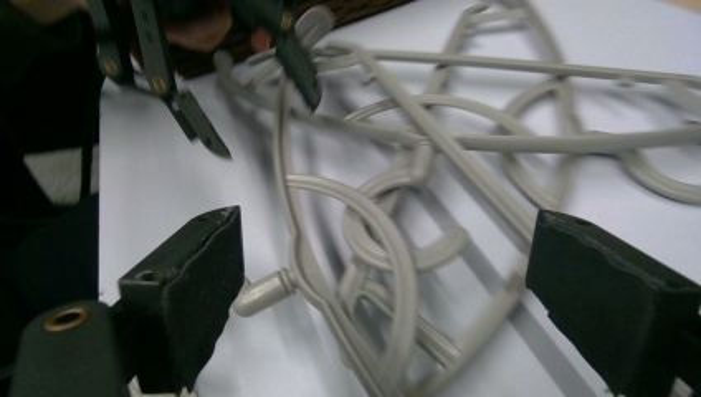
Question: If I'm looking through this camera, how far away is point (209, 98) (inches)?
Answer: 12.9 inches

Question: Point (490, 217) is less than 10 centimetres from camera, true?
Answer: no

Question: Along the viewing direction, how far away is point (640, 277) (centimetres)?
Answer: 6.5 centimetres

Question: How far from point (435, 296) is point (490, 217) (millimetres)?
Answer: 59 millimetres

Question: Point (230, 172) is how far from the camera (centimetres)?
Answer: 26.2 centimetres

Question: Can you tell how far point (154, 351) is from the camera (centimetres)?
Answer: 6.2 centimetres

